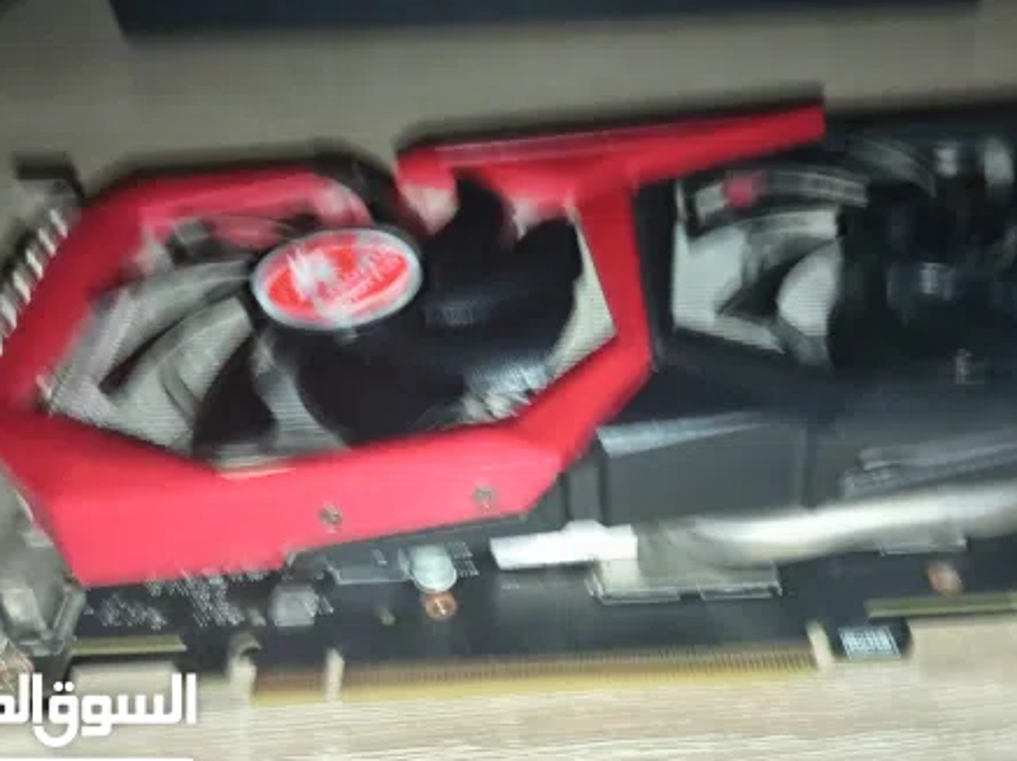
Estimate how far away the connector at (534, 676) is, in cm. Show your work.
Edges: (256, 676), (814, 669)
Actual size ≈ 8.6 cm
Size in pixels = √((814 − 256)² + (676 − 669)²) = 558 px
Focal length ≈ 1160 px
Depth = focal length × actual size / size in pixels = 1160 × 8.6 / 558 = 17.9 cm
